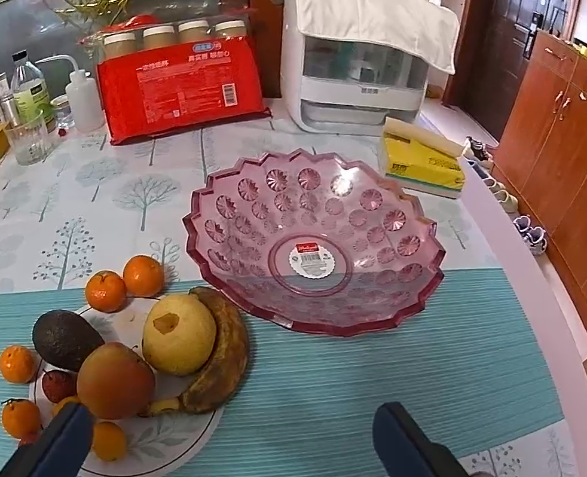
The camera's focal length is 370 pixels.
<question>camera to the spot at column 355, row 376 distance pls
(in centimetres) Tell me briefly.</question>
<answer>33.5 centimeters, roughly.</answer>
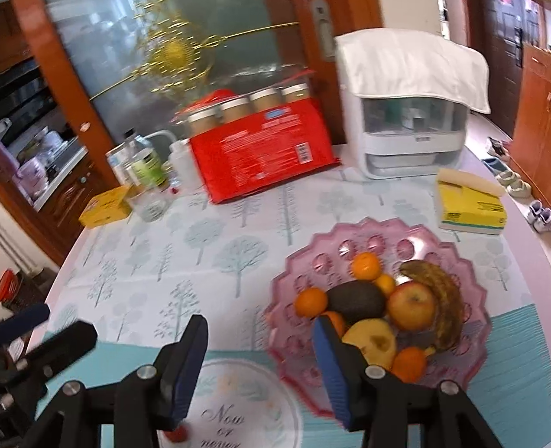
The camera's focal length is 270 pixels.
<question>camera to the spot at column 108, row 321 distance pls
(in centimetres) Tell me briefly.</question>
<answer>41.0 centimeters, roughly.</answer>
